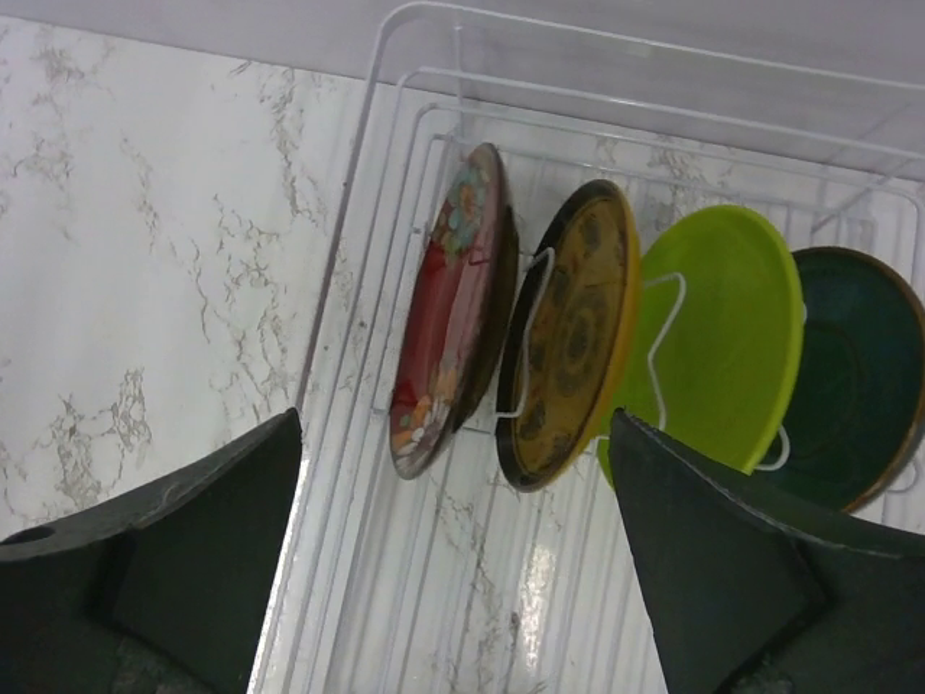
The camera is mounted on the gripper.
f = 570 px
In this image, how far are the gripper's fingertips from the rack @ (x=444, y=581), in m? 0.223
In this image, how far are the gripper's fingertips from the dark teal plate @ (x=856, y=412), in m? 0.202
